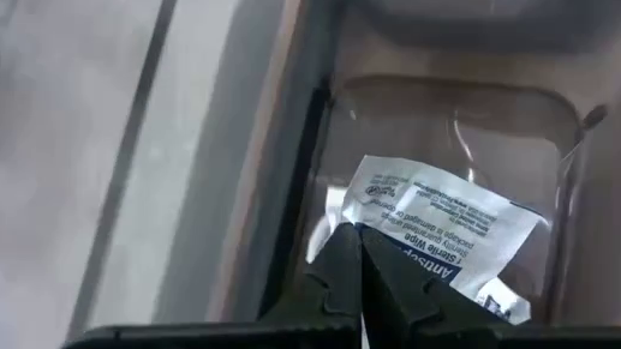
Q1. Who is nearer to the camera, the spot at pixel (412,334) or the spot at pixel (617,229)?
A1. The spot at pixel (412,334)

Q2. How far do you reckon the spot at pixel (587,288) is from the spot at pixel (412,334) (mm)?
A2. 132 mm

Q3. ok so the spot at pixel (305,142) and the spot at pixel (587,288), which one is further away from the camera in this shot
A3. The spot at pixel (305,142)

Q4. Length of the straight line joining the spot at pixel (531,78) and the spot at pixel (601,238) (mm)?
A4. 77 mm

Q5. Order the spot at pixel (601,238) and the spot at pixel (531,78) by distance to the camera: which is closest?
A5. The spot at pixel (601,238)

